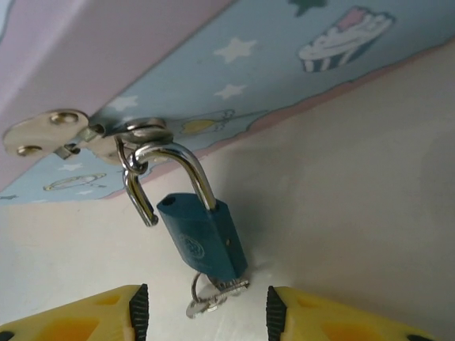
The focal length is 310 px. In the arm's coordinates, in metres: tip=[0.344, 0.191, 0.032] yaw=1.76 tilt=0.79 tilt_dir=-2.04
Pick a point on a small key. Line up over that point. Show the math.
Small key: pixel (232, 287)
Where the gripper would land: (233, 289)
Error right in the image ≈ 0.000 m
Error up in the image ≈ 0.000 m
Image right, in the arm's axes = (cos(yaw), sin(yaw)) = (cos(1.76), sin(1.76)) = (-0.188, 0.982)
Image up, in the arm's axes = (-sin(yaw), cos(yaw)) = (-0.982, -0.188)
Move = error right × image right + error up × image up = 0.000 × (-0.188, 0.982) + 0.000 × (-0.982, -0.188) = (0.000, 0.000) m
Target = tip + move = (0.344, 0.191) + (0.000, 0.000) = (0.344, 0.191) m
Distance to move = √(0.000² + 0.000²) = 0.000 m
Lined up before the move (within 0.02 m)? 0.000 < 0.02, so yes
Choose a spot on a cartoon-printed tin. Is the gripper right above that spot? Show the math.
Cartoon-printed tin: pixel (284, 71)
Where the gripper would land: (233, 289)
Error right in the image ≈ 0.029 m
Error up in the image ≈ 0.060 m
Image right, in the arm's axes = (cos(yaw), sin(yaw)) = (cos(1.76), sin(1.76)) = (-0.188, 0.982)
Image up, in the arm's axes = (-sin(yaw), cos(yaw)) = (-0.982, -0.188)
Move = error right × image right + error up × image up = 0.029 × (-0.188, 0.982) + 0.060 × (-0.982, -0.188) = (-0.064, 0.017) m
Target = tip + move = (0.344, 0.191) + (-0.064, 0.017) = (0.280, 0.208) m
Distance to move = √((-0.064)² + 0.017²) = 0.066 m
Lined up (within 0.02 m)? 0.066 ≥ 0.02, so no
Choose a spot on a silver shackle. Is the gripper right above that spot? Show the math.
Silver shackle: pixel (189, 170)
Where the gripper would land: (233, 289)
Error right in the image ≈ 0.003 m
Error up in the image ≈ 0.039 m
Image right, in the arm's axes = (cos(yaw), sin(yaw)) = (cos(1.76), sin(1.76)) = (-0.188, 0.982)
Image up, in the arm's axes = (-sin(yaw), cos(yaw)) = (-0.982, -0.188)
Move = error right × image right + error up × image up = 0.003 × (-0.188, 0.982) + 0.039 × (-0.982, -0.188) = (-0.039, -0.004) m
Target = tip + move = (0.344, 0.191) + (-0.039, -0.004) = (0.305, 0.187) m
Distance to move = √((-0.039)² + (-0.004)²) = 0.039 m
Lined up (within 0.02 m)? 0.039 ≥ 0.02, so no
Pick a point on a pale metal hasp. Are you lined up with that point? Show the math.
Pale metal hasp: pixel (47, 130)
Where the gripper would land: (233, 289)
Error right in the image ≈ -0.010 m
Error up in the image ≈ 0.047 m
Image right, in the arm's axes = (cos(yaw), sin(yaw)) = (cos(1.76), sin(1.76)) = (-0.188, 0.982)
Image up, in the arm's axes = (-sin(yaw), cos(yaw)) = (-0.982, -0.188)
Move = error right × image right + error up × image up = -0.010 × (-0.188, 0.982) + 0.047 × (-0.982, -0.188) = (-0.044, -0.019) m
Target = tip + move = (0.344, 0.191) + (-0.044, -0.019) = (0.300, 0.172) m
Distance to move = √((-0.044)² + (-0.019)²) = 0.048 m
Lined up (within 0.02 m)? 0.048 ≥ 0.02, so no
